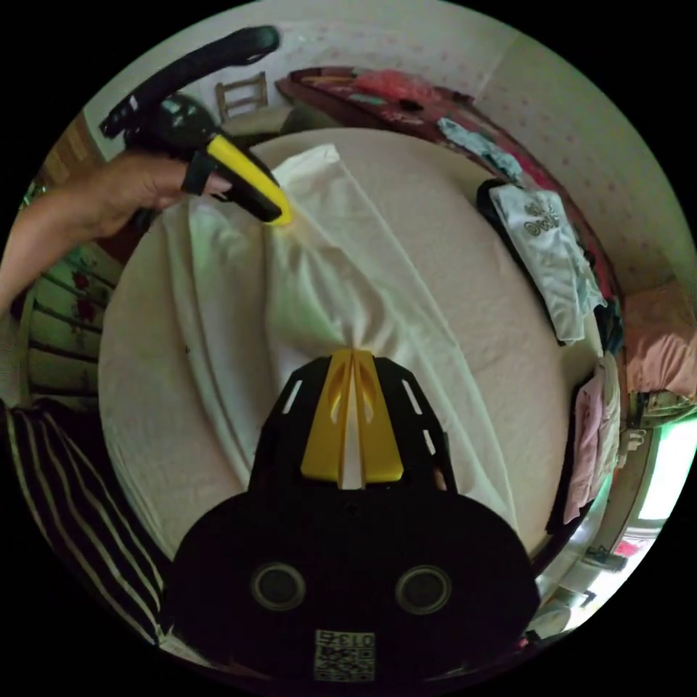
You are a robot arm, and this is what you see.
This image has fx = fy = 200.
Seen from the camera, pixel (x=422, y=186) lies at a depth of 236 millimeters.
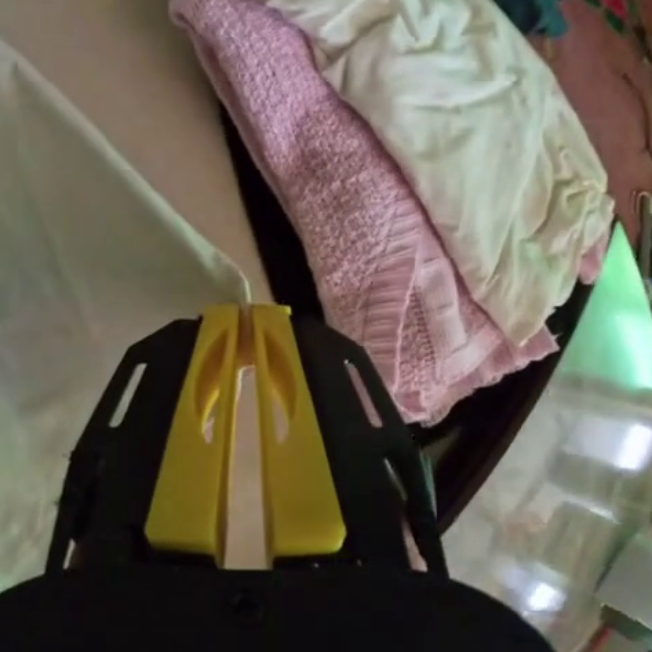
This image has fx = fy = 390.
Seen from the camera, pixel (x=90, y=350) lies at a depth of 177 millimeters.
